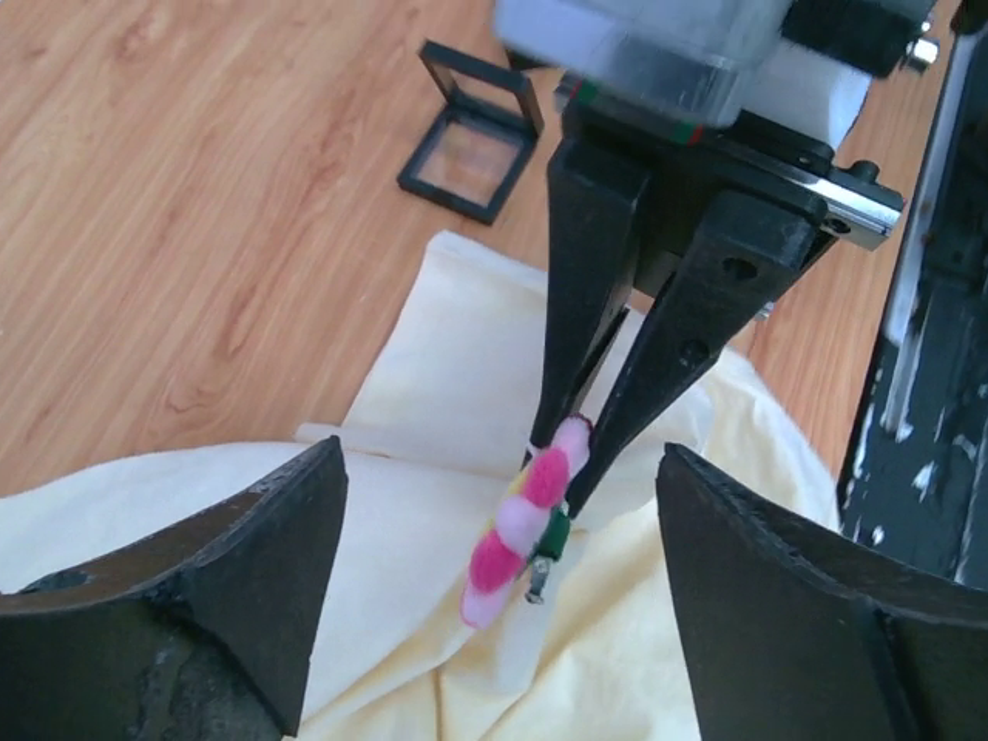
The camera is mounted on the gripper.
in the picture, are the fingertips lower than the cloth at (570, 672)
no
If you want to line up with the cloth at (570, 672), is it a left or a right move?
right
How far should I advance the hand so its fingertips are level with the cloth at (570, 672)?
approximately 0.009 m
